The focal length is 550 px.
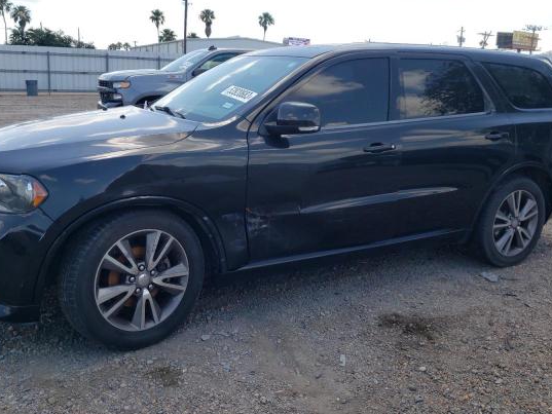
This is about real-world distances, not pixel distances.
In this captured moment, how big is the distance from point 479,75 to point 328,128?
160cm

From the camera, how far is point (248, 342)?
11.0ft

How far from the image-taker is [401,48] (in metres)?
4.07

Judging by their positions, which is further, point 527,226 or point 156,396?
point 527,226

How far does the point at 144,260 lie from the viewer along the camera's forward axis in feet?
10.2

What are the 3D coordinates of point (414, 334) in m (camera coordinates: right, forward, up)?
(0.89, 3.53, -0.81)

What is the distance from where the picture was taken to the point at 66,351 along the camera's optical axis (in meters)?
3.15

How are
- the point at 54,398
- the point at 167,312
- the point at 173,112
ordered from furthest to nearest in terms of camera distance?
the point at 173,112
the point at 167,312
the point at 54,398

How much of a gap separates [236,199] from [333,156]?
738mm

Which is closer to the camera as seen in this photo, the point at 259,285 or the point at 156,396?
the point at 156,396

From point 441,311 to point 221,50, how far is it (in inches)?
306

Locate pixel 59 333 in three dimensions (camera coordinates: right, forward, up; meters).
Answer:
(-1.32, 3.32, -0.77)

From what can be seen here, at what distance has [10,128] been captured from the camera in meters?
3.48

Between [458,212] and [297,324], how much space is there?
165 cm

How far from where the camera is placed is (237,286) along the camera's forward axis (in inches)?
163

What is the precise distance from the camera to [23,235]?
9.12 ft

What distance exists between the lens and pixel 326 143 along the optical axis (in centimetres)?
358

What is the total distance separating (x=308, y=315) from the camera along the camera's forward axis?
3.72m

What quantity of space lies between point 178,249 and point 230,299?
2.84ft

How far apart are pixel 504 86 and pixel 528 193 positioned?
3.04 feet

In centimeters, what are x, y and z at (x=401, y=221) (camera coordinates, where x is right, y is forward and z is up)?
(92, 401, -10)

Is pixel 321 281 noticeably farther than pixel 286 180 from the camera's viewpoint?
Yes

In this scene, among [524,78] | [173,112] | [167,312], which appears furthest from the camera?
[524,78]
